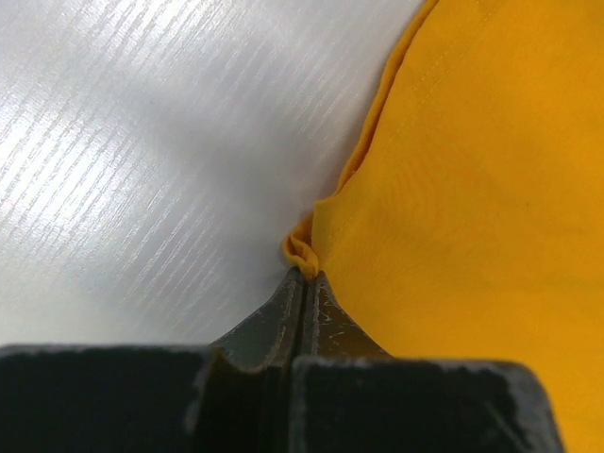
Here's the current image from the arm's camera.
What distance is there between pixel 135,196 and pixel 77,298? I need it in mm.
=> distance from pixel 135,196 to pixel 77,298 is roughly 40 mm
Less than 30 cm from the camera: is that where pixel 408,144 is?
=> yes
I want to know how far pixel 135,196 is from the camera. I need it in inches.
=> In camera coordinates, pixel 135,196 has a depth of 5 in.
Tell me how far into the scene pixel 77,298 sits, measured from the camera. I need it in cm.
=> The depth of pixel 77,298 is 14 cm.
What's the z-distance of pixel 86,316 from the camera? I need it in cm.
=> From the viewpoint of this photo, pixel 86,316 is 14 cm away.
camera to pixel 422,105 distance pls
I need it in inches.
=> Pixel 422,105 lies at roughly 6 in from the camera.
